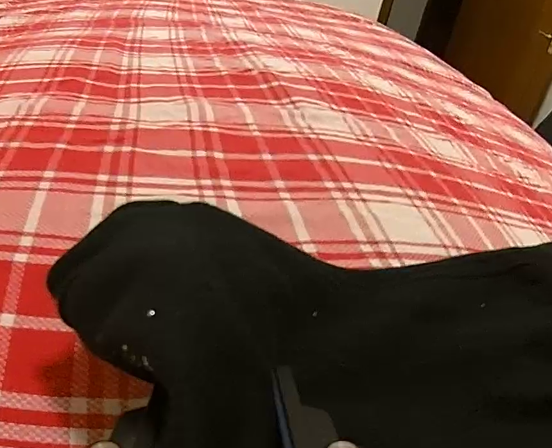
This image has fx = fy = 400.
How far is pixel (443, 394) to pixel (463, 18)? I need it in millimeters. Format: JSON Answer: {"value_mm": 3439}
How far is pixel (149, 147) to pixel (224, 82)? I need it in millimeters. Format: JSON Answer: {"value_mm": 188}
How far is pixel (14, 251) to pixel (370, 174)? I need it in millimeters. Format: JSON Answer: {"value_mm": 278}
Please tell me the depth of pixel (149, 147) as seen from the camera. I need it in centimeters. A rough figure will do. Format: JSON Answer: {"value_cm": 30}
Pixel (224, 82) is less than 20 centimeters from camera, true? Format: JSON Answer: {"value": false}
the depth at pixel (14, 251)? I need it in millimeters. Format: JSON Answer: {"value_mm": 184}
